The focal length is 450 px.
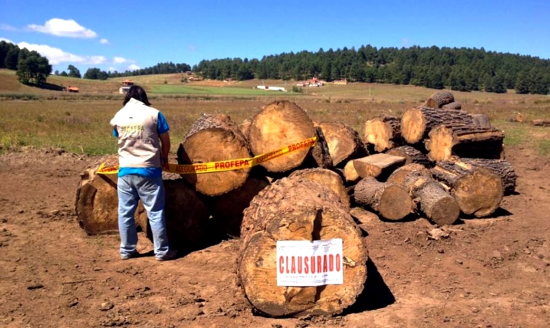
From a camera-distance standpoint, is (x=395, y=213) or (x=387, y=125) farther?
(x=387, y=125)

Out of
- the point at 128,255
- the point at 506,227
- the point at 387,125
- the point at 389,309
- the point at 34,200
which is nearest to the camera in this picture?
the point at 389,309

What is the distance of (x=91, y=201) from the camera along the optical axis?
6707mm

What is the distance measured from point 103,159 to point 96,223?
988 millimetres

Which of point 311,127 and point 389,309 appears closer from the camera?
point 389,309

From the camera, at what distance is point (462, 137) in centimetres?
898

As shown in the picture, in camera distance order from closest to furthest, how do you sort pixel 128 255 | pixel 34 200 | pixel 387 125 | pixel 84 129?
1. pixel 128 255
2. pixel 34 200
3. pixel 387 125
4. pixel 84 129

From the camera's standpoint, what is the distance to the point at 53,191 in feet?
30.5

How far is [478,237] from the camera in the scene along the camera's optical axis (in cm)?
670

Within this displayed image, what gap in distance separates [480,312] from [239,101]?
5861 cm

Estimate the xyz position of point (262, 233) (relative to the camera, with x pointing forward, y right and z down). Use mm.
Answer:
(4352, -124, 676)

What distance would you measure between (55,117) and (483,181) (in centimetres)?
2325

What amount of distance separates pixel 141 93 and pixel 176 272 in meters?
2.32

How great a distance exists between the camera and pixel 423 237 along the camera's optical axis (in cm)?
661

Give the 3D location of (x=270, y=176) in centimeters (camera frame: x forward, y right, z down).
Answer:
(669, -6, 18)

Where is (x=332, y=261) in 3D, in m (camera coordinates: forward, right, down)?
(4.35, 0.55, 0.94)

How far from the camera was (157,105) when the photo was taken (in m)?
46.0

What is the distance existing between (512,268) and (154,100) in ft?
191

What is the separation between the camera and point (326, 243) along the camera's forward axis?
4359mm

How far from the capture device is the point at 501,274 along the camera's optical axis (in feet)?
17.8

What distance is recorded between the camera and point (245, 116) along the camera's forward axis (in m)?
30.4

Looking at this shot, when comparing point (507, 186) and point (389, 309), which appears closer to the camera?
point (389, 309)

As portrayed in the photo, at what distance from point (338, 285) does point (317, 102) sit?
168ft
